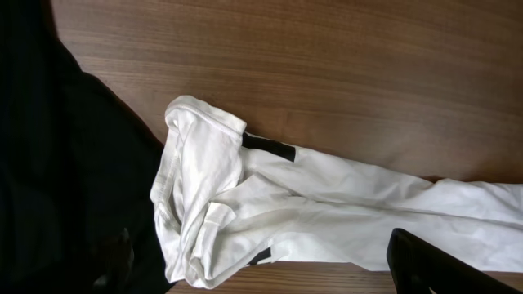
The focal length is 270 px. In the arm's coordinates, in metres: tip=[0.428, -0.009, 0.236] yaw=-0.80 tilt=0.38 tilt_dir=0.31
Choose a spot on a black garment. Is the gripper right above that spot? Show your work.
Black garment: at (80, 148)
Spot straight below the gripper: (229, 155)
Gap right in the picture ≈ -0.167 m
Gap up in the picture ≈ 0.006 m
Picture right, in the arm's axes = (cos(yaw), sin(yaw)) = (cos(-0.80), sin(-0.80)) = (0.697, -0.717)
Picture up, in the arm's axes = (-sin(yaw), cos(yaw)) = (0.717, 0.697)
Move = gap right × picture right + gap up × picture up = -0.167 × (0.697, -0.717) + 0.006 × (0.717, 0.697) = (-0.112, 0.124) m
New position = tip + move = (0.428, -0.009) + (-0.112, 0.124) = (0.316, 0.115) m
Length of the move = √((-0.112)² + 0.124²) = 0.167 m
Lined up (within 0.02 m)? 0.167 ≥ 0.02, so no
